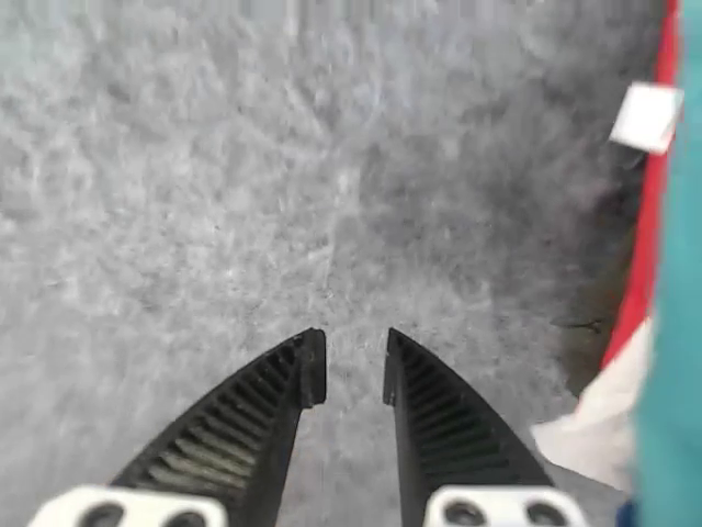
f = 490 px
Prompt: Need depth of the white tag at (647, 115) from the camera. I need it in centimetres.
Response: 11.7

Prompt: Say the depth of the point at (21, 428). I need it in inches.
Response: 6.5

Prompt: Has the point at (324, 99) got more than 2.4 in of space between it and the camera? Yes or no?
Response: Yes

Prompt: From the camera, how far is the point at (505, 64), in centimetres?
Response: 12.7

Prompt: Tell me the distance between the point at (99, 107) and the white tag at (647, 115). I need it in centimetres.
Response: 13.6

